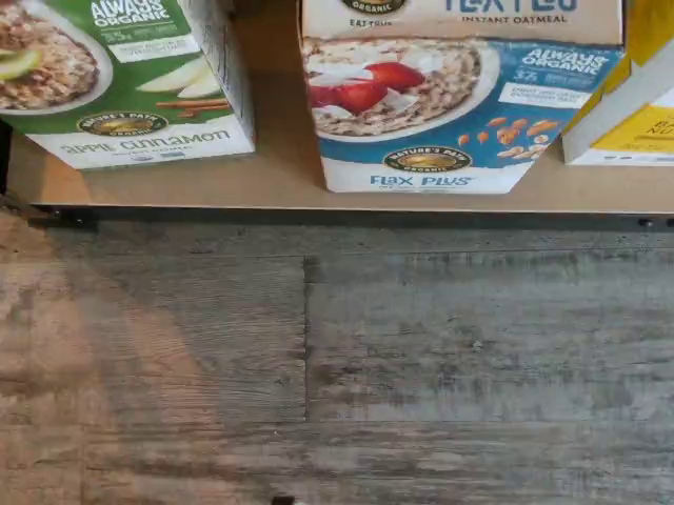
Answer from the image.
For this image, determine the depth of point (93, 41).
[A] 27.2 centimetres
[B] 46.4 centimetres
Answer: A
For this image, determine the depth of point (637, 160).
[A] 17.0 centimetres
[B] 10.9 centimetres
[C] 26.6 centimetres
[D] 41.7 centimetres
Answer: D
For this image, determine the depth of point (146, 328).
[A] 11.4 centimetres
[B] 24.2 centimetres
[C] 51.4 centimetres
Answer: C
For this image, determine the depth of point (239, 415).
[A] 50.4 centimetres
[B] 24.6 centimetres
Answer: A
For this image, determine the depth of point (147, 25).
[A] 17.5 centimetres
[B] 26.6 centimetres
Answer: B
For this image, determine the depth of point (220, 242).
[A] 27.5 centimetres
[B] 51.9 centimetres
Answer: B
